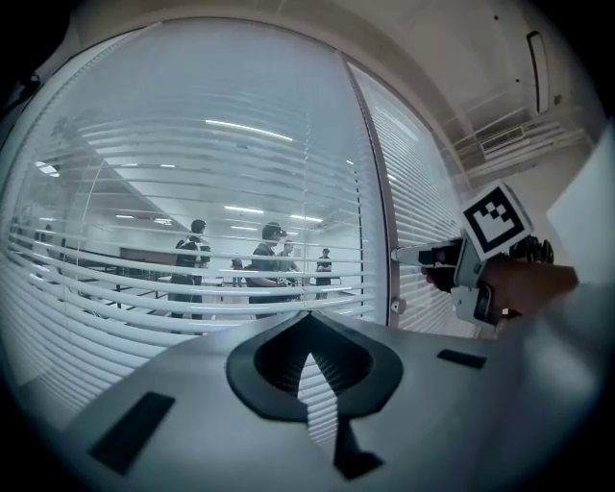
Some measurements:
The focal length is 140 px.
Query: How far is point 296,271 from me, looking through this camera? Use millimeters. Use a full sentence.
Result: The depth of point 296,271 is 189 mm.
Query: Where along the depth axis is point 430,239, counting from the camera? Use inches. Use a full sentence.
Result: The distance from the camera to point 430,239 is 14.5 in.
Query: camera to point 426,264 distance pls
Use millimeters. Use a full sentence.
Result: From the lens, point 426,264 is about 175 mm away.
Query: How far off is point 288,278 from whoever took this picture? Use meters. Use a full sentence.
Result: Along the camera's viewing axis, point 288,278 is 0.182 m out.
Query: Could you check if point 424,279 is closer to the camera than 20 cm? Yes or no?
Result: No
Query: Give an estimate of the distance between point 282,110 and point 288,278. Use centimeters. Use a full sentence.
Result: The distance from point 282,110 to point 288,278 is 28.7 cm.
